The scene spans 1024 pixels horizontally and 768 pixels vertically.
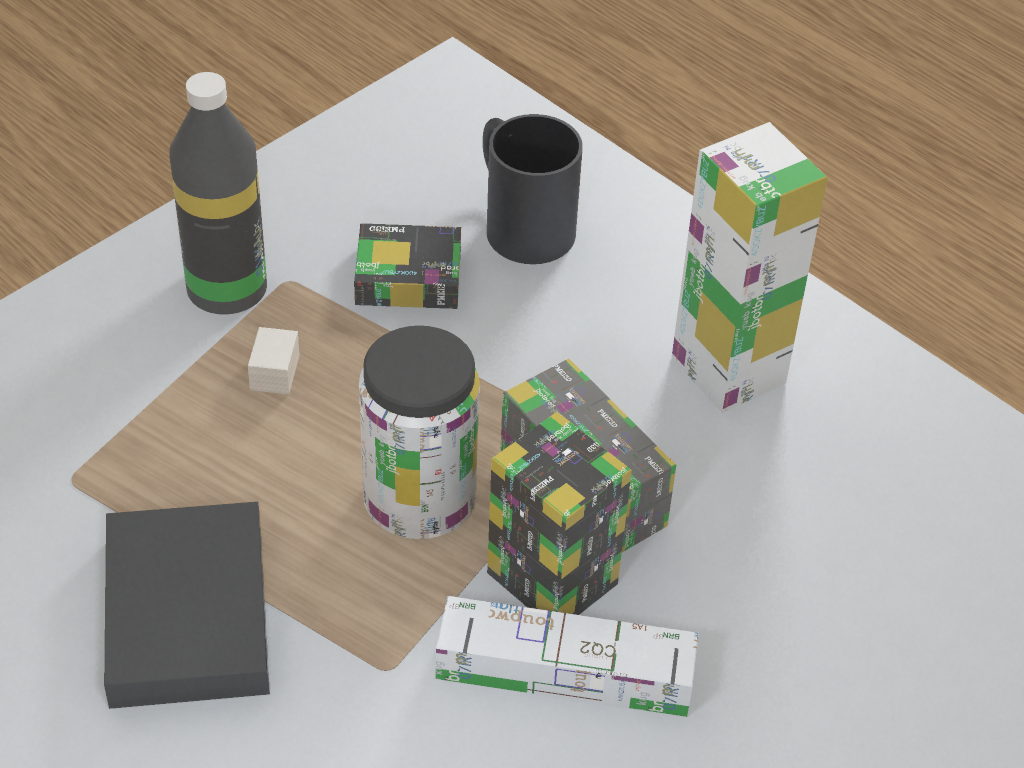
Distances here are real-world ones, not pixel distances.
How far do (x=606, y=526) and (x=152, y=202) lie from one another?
156.5 centimetres

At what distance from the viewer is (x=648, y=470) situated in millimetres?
1438

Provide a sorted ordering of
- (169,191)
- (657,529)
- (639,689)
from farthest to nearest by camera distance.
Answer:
(169,191), (657,529), (639,689)

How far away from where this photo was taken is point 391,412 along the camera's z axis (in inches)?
54.36

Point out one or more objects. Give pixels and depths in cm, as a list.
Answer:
- bottle (217, 202): 154.2 cm

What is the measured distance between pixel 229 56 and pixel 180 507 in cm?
168.5

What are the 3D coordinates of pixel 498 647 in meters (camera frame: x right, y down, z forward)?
(-0.009, 0.184, 1.372)

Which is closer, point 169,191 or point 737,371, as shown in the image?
point 737,371

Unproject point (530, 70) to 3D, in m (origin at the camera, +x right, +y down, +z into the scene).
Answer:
(0.028, -0.482, 3.023)

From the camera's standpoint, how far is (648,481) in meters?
1.433

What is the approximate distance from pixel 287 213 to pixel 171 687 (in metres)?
0.508

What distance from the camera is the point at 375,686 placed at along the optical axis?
1.394 meters

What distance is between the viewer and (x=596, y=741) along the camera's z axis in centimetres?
137.0

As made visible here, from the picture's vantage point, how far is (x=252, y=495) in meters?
1.505

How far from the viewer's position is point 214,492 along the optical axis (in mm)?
1506

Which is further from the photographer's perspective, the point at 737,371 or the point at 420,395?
the point at 737,371

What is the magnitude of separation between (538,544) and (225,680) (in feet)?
0.777

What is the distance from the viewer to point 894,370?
1.617 metres
